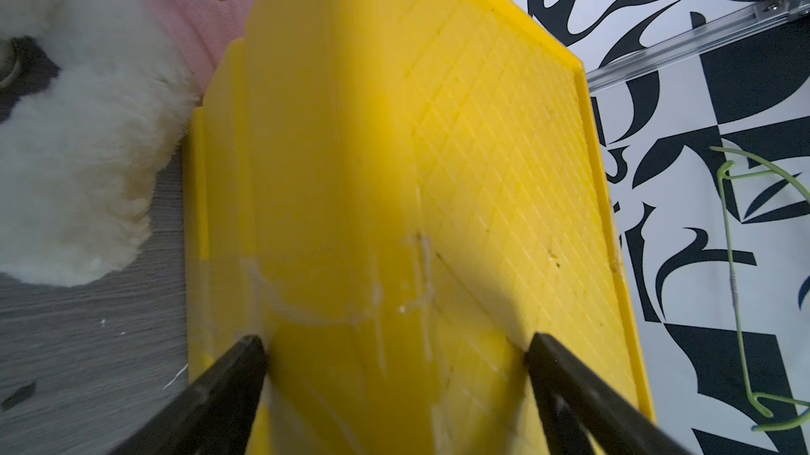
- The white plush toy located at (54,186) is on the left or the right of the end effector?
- left
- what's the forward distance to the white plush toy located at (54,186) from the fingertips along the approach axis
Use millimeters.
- approximately 57 millimeters
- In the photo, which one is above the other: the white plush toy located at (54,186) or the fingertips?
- the white plush toy located at (54,186)
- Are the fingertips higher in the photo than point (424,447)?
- yes
